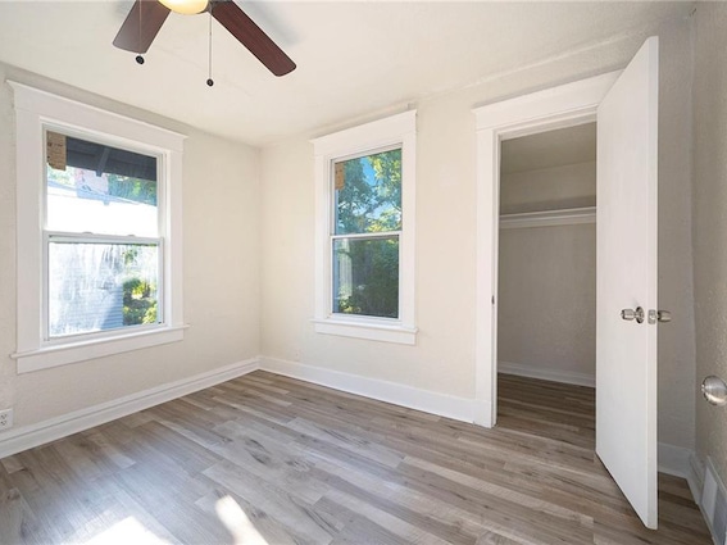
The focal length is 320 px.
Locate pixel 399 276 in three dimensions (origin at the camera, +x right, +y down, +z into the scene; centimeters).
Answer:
(31, 3, 275)

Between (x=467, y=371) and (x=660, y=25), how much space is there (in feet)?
7.84

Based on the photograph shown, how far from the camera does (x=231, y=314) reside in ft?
11.3

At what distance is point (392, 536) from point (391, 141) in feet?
8.67

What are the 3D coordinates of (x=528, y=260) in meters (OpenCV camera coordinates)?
(1.88, -0.13, 3.60)

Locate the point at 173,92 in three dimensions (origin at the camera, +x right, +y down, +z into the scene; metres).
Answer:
(-1.46, -1.39, 2.49)

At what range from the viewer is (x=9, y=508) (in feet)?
5.25

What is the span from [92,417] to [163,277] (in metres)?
1.18

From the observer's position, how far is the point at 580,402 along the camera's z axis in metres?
2.76

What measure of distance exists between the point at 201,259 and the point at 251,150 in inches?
53.5

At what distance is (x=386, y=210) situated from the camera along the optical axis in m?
2.86

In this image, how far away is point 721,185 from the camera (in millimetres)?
1417

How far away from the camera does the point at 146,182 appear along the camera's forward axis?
2859mm

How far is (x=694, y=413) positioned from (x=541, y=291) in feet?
6.16

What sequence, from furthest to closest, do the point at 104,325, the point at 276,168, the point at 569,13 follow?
the point at 276,168
the point at 104,325
the point at 569,13

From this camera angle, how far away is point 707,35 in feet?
5.06

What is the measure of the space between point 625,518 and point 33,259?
3740 mm

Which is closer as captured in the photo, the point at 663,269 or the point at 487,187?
the point at 663,269

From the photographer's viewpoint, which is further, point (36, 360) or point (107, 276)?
point (107, 276)

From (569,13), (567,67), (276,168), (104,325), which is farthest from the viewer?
(276,168)

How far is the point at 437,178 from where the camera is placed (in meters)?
2.51

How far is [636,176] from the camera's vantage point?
1.49 m

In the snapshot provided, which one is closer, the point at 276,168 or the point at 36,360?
the point at 36,360
